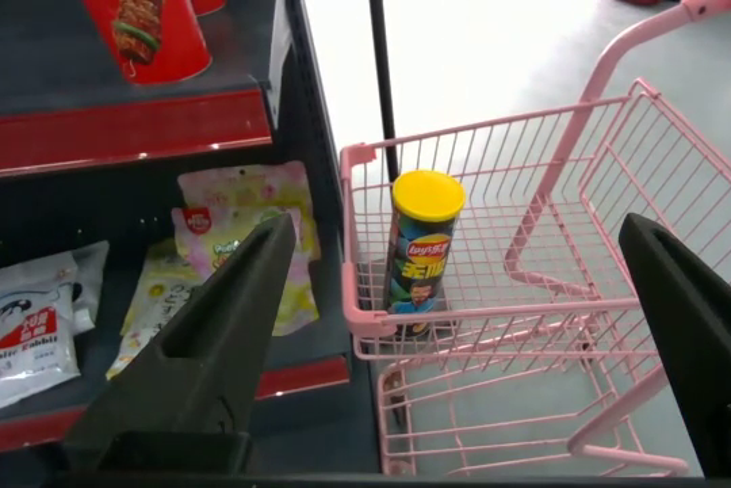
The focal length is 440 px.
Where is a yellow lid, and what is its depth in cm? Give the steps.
Position in the image: (427, 190)
Edge pixels: (393, 196), (464, 196)
Apparent size = 464 − 393 = 71 px
Real size ≈ 6.6 cm
Distance from the camera = focal length × real size / apparent size = 440 × 6.6 / 71 = 40.9 cm
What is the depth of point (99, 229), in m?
0.768
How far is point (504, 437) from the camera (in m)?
1.018
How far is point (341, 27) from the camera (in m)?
2.431
